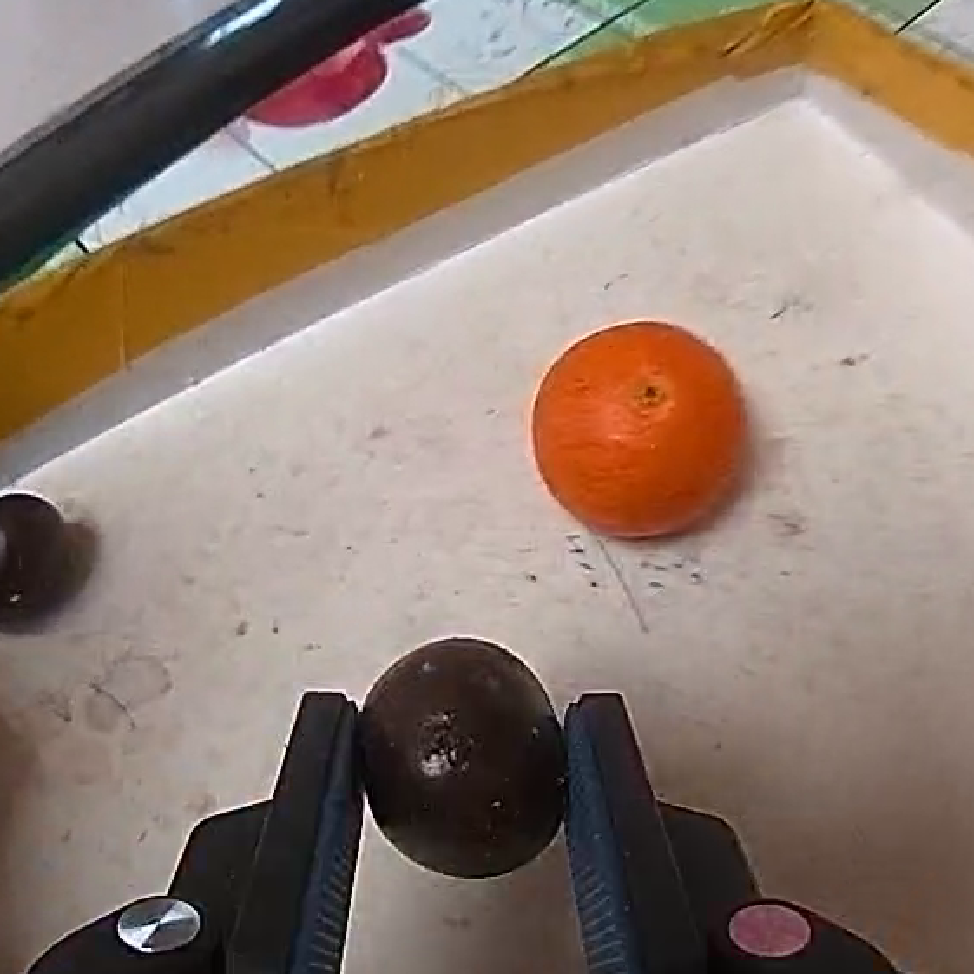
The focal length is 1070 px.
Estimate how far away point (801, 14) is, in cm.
21.1
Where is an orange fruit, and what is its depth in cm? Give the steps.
Pixel: (634, 407)
Opposite edges: (620, 325), (656, 536)
Span in pixels = √((656 − 620)² + (536 − 325)²) = 214 px
Physical span ≈ 3.4 cm
Depth = focal length × physical span ÷ span in pixels = 1070 × 3.4 ÷ 214 = 17.0 cm
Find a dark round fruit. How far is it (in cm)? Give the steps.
Pixel: (460, 735)
Opposite edges: (462, 638), (462, 877)
Span in pixels = 877 − 638 = 239 px
Physical span ≈ 2.7 cm
Depth = focal length × physical span ÷ span in pixels = 1070 × 2.7 ÷ 239 = 12.1 cm
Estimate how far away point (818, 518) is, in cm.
17.8
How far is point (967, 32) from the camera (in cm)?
25.1
